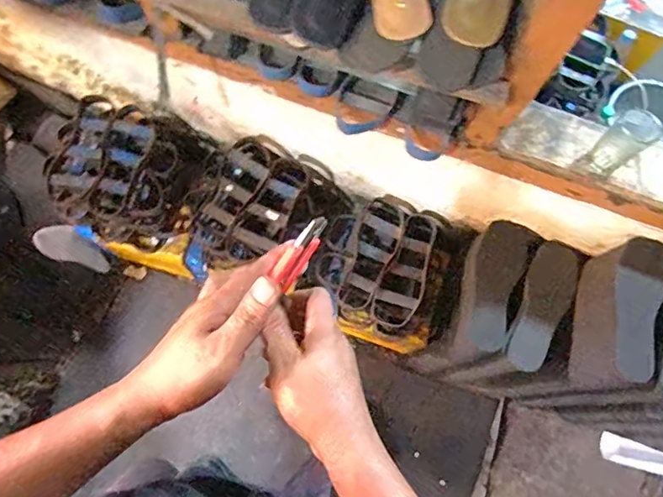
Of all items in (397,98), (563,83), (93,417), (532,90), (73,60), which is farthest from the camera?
(563,83)

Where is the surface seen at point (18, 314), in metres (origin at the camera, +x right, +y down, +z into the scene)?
(-0.741, 0.156, 1.238)

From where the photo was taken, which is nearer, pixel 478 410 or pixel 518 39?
pixel 518 39

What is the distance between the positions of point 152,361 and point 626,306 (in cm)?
89.0

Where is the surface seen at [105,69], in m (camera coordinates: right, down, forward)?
(-0.442, -0.351, 1.023)

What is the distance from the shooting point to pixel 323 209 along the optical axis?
3.931ft

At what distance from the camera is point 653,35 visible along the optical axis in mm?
1552

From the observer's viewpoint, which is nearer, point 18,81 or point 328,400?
point 328,400

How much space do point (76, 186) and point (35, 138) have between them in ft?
0.833

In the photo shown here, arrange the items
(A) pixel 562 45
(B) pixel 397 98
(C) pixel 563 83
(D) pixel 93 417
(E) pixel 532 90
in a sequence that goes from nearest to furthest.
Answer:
1. (D) pixel 93 417
2. (A) pixel 562 45
3. (E) pixel 532 90
4. (B) pixel 397 98
5. (C) pixel 563 83

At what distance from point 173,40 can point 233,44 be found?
0.096 metres

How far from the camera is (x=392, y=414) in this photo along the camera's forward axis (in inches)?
53.26

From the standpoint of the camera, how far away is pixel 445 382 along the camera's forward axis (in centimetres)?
132.8

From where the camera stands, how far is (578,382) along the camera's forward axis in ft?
3.388

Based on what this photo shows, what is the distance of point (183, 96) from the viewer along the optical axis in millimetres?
1009

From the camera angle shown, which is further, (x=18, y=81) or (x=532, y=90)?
(x=18, y=81)

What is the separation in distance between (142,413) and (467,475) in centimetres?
113.6

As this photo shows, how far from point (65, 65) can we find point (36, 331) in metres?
0.636

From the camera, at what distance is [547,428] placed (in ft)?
4.509

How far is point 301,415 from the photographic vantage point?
1.202ft

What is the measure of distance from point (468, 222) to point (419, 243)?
12.6cm

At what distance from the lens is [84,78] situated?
1061mm

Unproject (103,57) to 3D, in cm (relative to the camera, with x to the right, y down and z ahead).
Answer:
(-43.4, -36.4, 99.8)
